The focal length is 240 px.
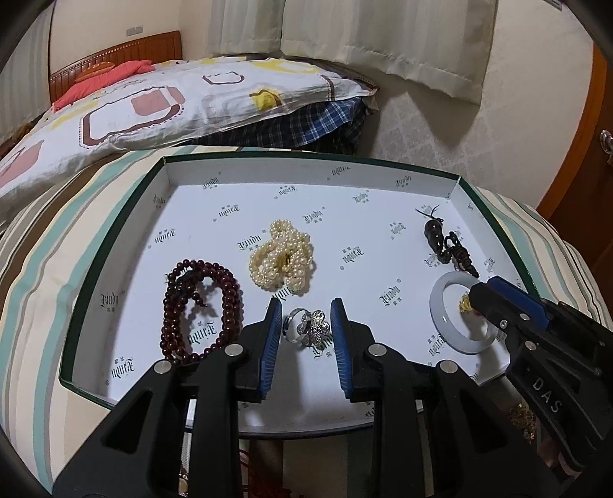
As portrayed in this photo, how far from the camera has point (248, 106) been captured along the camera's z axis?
47.4 cm

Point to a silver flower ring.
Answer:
(310, 327)

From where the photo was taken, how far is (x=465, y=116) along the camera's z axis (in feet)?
1.762

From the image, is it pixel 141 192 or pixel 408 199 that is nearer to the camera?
pixel 141 192

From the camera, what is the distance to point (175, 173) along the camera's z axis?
0.651 feet

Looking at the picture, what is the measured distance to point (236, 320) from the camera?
4.93 inches

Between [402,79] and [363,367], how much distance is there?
2.865ft

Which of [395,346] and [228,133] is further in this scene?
[228,133]

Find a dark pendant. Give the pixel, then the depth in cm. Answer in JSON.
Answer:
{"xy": [440, 239], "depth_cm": 18.3}

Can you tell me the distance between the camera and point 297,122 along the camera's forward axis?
0.613 m

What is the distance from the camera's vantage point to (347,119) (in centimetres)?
59.7

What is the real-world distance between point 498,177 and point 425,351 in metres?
0.758

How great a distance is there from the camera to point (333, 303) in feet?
0.377

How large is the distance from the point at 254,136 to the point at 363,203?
1.541ft

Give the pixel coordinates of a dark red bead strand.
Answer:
(199, 306)

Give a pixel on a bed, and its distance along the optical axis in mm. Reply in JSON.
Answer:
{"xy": [153, 104], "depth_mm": 379}

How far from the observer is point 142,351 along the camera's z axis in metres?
0.105

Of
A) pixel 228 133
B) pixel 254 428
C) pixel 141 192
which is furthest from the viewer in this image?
pixel 228 133

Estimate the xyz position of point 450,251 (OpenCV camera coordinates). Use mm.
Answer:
(124, 3, 178)

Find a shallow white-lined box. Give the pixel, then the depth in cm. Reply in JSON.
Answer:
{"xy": [115, 238], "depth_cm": 12.3}

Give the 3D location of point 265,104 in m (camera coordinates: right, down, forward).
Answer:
(-0.102, -0.350, 0.496)

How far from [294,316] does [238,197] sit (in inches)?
4.85
